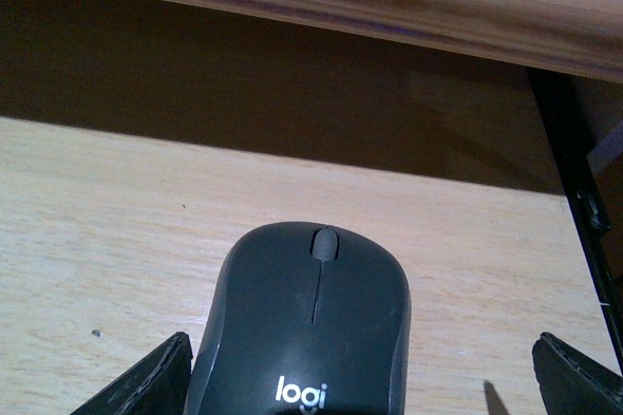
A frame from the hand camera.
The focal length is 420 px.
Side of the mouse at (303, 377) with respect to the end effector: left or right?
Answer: My answer: left.
